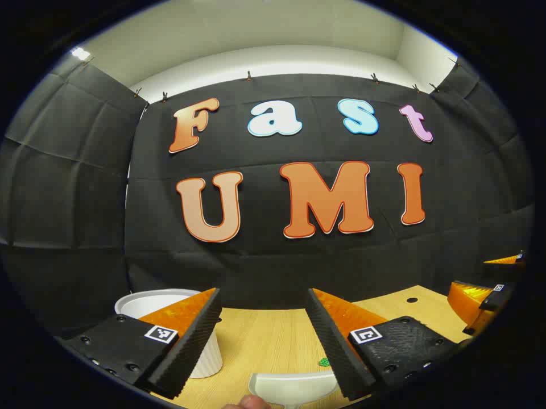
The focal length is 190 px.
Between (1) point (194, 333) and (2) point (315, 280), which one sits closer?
(1) point (194, 333)

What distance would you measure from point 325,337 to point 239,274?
0.584 m

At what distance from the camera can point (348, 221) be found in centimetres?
58.9

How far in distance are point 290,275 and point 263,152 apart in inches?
20.07

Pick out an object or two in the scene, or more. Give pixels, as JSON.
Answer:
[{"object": "small green scrap", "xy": [324, 362]}, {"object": "white ribbed bin", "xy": [166, 304]}, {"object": "wooden desk", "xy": [268, 334]}, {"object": "white dustpan", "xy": [292, 385]}]

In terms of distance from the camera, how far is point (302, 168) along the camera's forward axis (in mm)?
606

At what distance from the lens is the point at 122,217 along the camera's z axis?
2.103 ft

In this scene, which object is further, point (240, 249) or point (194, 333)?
point (240, 249)

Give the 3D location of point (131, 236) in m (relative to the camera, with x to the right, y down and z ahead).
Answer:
(-0.630, 0.163, 0.624)

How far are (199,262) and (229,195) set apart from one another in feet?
1.031

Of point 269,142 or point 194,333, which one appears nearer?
point 194,333

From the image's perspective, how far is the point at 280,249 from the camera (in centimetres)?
61.0

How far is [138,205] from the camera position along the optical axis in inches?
25.05

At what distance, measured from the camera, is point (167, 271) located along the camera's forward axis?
624 millimetres

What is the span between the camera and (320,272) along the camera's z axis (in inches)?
23.96

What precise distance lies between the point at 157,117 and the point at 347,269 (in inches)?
44.87

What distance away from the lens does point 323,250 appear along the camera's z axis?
606 mm

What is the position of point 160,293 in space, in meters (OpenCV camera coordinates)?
(-0.277, 0.256, 0.340)
